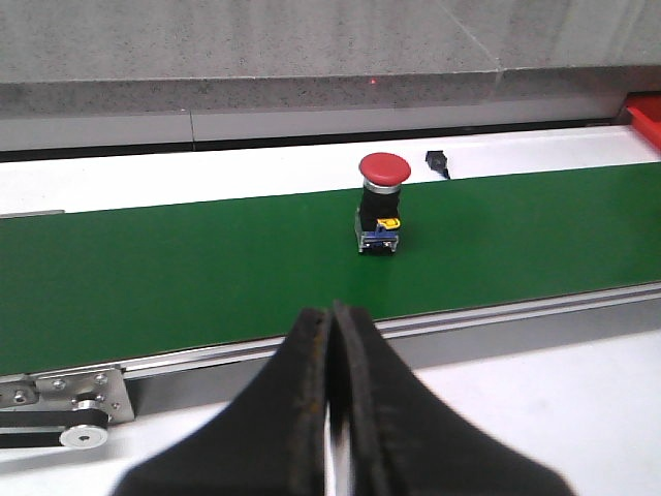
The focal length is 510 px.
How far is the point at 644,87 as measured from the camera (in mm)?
686

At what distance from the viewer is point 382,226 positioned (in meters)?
0.382

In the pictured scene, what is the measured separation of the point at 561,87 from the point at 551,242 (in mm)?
319

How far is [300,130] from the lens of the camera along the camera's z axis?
632 mm

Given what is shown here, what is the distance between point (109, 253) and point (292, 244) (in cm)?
13.9

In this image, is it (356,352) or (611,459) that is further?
(611,459)

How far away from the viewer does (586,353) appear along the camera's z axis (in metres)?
0.431

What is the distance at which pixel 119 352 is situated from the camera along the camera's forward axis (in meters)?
0.325

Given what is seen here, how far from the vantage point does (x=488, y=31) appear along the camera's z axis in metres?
0.711

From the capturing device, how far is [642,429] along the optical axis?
38.3 cm

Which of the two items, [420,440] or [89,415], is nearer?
[420,440]

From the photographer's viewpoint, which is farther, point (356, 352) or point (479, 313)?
point (479, 313)

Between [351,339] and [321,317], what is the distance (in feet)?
0.041

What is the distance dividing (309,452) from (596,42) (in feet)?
2.594

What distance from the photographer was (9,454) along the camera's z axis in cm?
34.0

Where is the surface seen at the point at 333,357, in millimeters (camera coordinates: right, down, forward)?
(0, 28, 109)

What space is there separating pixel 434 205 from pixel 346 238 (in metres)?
0.095

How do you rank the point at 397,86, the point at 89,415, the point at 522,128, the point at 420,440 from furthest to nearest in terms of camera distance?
the point at 522,128 → the point at 397,86 → the point at 89,415 → the point at 420,440

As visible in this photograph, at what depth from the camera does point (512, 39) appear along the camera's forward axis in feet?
2.266

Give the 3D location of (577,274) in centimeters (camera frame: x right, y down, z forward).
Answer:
(19.5, 3.9, 40.3)

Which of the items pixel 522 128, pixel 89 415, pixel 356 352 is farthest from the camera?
pixel 522 128

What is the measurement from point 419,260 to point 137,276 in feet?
0.705

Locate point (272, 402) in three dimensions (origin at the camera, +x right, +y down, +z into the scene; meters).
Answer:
(-0.009, 0.026, 0.074)
